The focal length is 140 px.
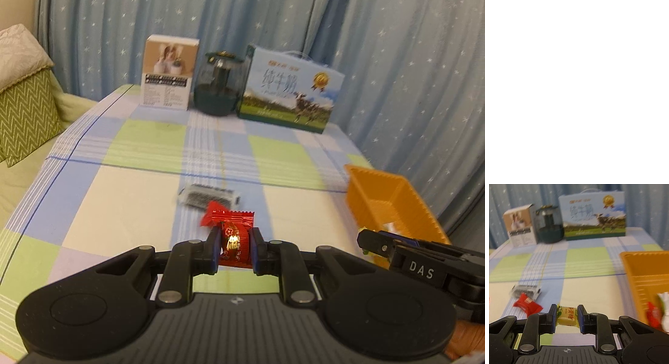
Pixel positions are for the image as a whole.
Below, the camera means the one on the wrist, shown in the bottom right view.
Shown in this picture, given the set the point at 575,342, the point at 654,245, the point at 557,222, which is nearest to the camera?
the point at 575,342

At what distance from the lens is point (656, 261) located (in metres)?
0.34

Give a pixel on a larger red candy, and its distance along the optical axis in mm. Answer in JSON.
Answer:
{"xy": [527, 306], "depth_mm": 288}

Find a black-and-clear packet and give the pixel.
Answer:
[526, 291]

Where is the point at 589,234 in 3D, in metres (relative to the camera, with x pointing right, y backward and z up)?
(0.047, -0.584, 0.170)

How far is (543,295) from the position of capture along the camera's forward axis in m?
0.35

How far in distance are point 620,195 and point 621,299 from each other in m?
0.42

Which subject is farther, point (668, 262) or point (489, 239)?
point (489, 239)

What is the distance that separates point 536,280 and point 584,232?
309mm

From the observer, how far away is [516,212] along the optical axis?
52.1cm

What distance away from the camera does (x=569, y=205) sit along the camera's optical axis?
1.685 feet

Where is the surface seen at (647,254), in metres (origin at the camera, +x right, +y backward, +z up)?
(0.186, -0.337, 0.051)

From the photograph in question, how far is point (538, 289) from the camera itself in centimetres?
33.8

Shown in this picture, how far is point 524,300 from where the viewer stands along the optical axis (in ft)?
0.98

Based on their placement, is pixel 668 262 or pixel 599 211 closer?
pixel 668 262

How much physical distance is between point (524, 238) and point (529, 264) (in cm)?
19.0

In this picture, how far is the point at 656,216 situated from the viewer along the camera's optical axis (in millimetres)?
637

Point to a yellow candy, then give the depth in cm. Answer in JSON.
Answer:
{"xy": [567, 315], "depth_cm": 12.8}

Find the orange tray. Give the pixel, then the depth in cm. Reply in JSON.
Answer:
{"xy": [665, 265], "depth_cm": 34.2}

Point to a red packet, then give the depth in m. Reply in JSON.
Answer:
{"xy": [653, 314], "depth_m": 0.202}

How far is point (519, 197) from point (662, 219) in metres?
0.96

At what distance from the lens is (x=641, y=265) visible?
1.146 feet
